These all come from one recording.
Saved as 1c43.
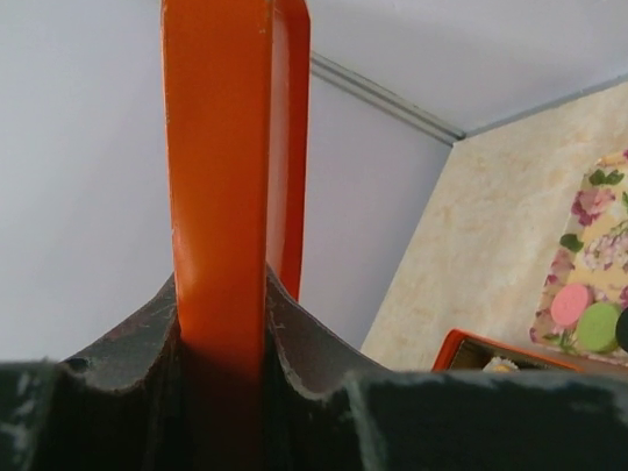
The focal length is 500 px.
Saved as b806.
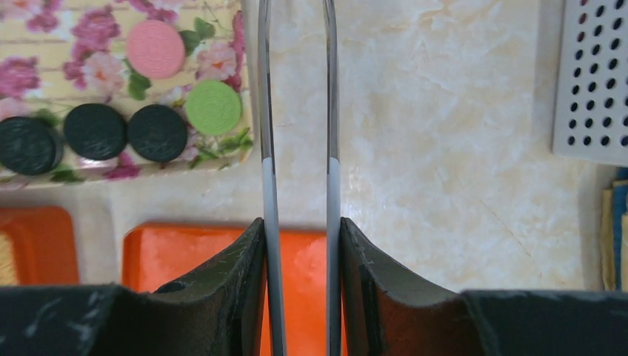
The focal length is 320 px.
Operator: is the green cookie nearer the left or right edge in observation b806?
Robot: left
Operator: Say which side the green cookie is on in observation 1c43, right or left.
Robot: right
